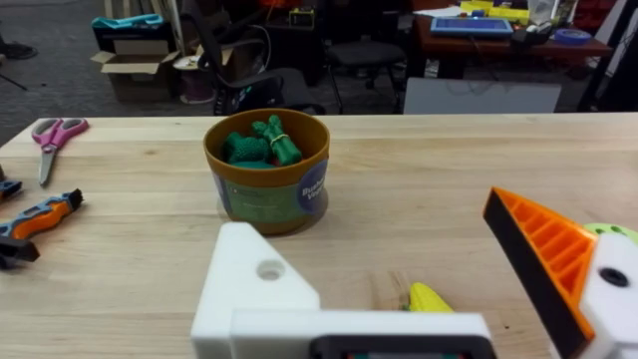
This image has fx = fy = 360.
The distance between the lens and the spot at x=99, y=25 is 273.5 centimeters.
Looking through the camera, the spot at x=28, y=174 is about 51.5 centimeters away.
Subtracting the depth of the spot at x=84, y=163 from that of the spot at x=217, y=96 gives 121.1 centimeters.
Of the spot at x=443, y=177 and the spot at x=178, y=84, the one in front from the camera's view is the spot at x=443, y=177.
The real-world distance between the spot at x=443, y=177 and the spot at x=217, y=96 is approximately 146.2 centimeters.
From where the picture was taken, the spot at x=468, y=203 is about 46.2 centimeters away.
